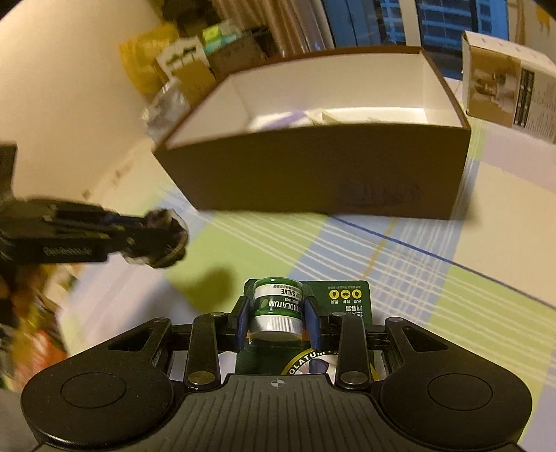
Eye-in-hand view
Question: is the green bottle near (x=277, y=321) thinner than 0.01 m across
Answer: no

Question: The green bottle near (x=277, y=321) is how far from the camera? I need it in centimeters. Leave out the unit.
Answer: 11.8

